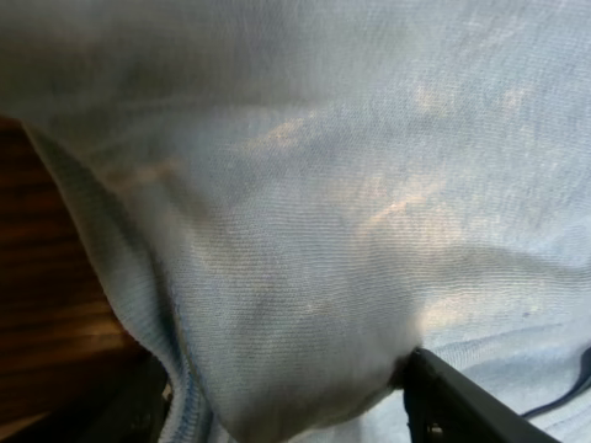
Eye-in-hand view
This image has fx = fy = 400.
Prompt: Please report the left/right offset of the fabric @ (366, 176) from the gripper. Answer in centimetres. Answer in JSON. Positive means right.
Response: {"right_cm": 1.7}

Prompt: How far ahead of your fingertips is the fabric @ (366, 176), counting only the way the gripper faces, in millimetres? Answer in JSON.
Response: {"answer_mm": 11}

